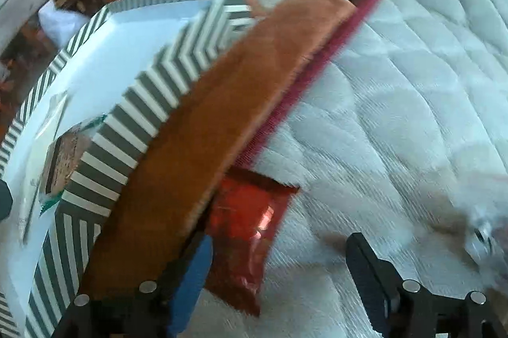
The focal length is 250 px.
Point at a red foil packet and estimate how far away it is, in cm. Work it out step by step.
Pixel: (249, 207)
Opposite edges: (205, 228), (269, 248)
Size in the image = √((269 − 205)² + (248 − 228)²) = 67 px
Actual size ≈ 3.3 cm
Distance from the camera = focal length × actual size / size in the image = 250 × 3.3 / 67 = 12.3 cm
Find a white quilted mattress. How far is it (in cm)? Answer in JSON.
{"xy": [465, 74], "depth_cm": 15.2}
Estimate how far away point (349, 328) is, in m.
0.106
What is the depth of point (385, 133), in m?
0.140
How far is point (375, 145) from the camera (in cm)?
13.9
